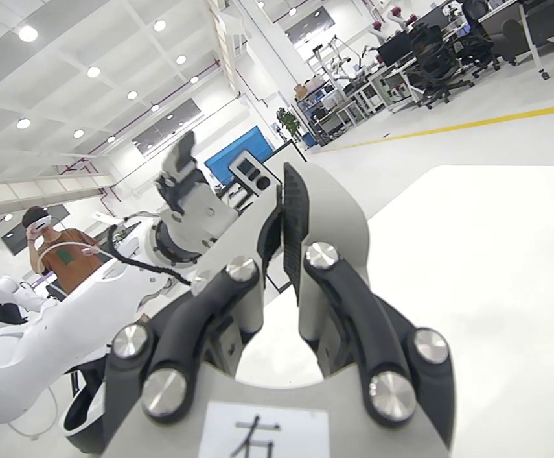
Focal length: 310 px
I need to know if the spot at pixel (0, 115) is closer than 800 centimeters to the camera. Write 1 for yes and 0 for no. 1
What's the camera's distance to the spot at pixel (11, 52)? 310.6 centimeters
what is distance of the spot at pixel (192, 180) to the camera 28.1 centimeters
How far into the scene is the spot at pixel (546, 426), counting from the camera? 20.6 centimeters
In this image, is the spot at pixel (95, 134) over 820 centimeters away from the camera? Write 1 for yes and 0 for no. 0
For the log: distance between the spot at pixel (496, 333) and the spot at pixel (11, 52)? 481.3 centimeters
